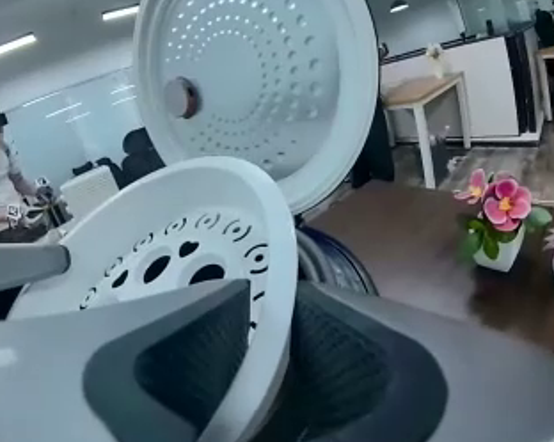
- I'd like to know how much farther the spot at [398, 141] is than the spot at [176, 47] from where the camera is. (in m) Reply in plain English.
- The depth gap between the spot at [176, 47] and the farther spot at [398, 141] is 2.619 m.
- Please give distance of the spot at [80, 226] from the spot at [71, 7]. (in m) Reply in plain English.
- The Euclidean distance from the spot at [80, 226] to the spot at [71, 7] measures 5.361 m.
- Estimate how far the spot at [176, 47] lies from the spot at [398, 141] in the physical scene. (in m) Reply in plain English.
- The distance of the spot at [398, 141] from the spot at [176, 47] is about 3.105 m.
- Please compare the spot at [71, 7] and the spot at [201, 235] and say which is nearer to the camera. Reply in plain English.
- Of the spot at [71, 7] and the spot at [201, 235], nearest the camera position is the spot at [201, 235].
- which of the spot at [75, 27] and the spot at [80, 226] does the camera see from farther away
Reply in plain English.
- Of the pair the spot at [75, 27] and the spot at [80, 226], the one farther out is the spot at [75, 27].
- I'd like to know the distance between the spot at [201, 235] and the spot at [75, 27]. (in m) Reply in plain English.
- The segment joining the spot at [201, 235] and the spot at [75, 27] has a length of 5.799 m.
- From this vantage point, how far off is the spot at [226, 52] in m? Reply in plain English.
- The picture puts the spot at [226, 52] at a depth of 0.194 m.
